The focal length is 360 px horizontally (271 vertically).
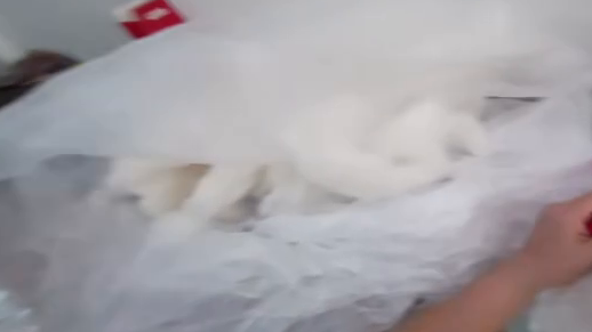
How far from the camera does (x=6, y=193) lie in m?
0.553

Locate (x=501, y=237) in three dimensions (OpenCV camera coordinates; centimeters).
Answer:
(19.1, 9.1, 30.7)

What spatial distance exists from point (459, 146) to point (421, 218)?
4.40 inches

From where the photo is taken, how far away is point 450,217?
319 millimetres

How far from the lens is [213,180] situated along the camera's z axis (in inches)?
19.11

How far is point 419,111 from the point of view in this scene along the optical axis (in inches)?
13.77

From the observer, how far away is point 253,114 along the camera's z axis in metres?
0.492

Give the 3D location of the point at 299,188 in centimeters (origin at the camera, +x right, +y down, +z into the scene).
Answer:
(0.7, 3.6, 44.9)

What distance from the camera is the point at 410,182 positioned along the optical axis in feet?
1.153

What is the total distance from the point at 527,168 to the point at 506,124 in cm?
8.3

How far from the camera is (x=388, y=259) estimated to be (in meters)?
0.333

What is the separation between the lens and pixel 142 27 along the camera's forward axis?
868 millimetres

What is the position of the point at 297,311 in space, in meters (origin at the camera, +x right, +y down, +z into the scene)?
(0.003, 0.191, 0.368)

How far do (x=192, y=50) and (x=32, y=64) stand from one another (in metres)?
1.391

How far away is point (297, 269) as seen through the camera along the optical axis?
0.389 meters
